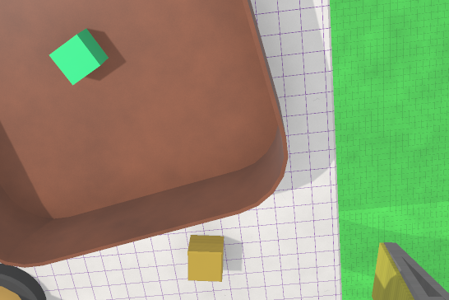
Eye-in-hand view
### Of the spot at pixel <286, 294> and the cube @ <79, 56>, which is nearer to your fingertips?
1) the cube @ <79, 56> 2) the spot at pixel <286, 294>
1

### what's the forward distance to the bin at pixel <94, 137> from the fingertips along the approach axis
1) 4 cm 2) 35 cm 3) 8 cm 4) 17 cm
2

### how much do we shift the wrist sideways to center the fingers on the bin
1) 11 cm right 2) 11 cm left
2

